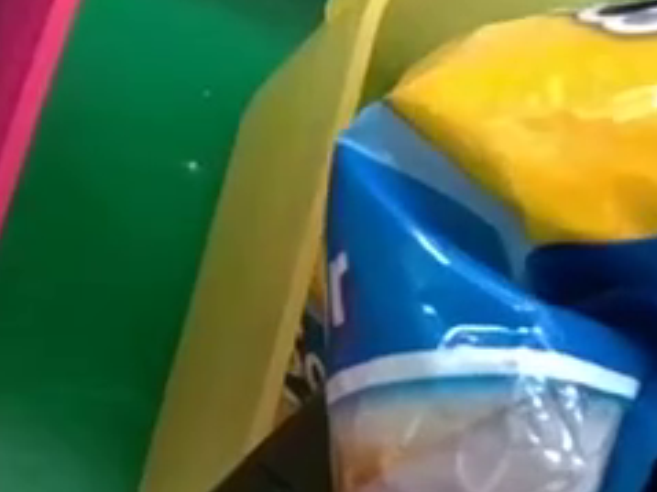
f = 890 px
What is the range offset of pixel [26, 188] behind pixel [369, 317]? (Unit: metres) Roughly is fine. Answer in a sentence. Relative to the camera, pixel [26, 188] is deeper than pixel [369, 317] by 0.08 m.
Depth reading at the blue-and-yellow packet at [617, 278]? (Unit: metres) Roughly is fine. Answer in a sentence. From the look of it, the blue-and-yellow packet at [617, 278] is 0.07 m from the camera.
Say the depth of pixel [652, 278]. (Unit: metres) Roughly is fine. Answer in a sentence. From where the picture was taken, pixel [652, 278] is about 0.07 m away.
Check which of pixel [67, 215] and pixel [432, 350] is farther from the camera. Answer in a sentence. Measured from the camera, the farther of pixel [67, 215] and pixel [432, 350] is pixel [67, 215].
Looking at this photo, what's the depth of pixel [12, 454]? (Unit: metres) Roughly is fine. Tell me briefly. Pixel [12, 454] appears at a camera distance of 0.16 m.
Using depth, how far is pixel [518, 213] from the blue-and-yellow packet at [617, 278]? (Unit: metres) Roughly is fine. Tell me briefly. Pixel [518, 213] and the blue-and-yellow packet at [617, 278] are 0.01 m apart.
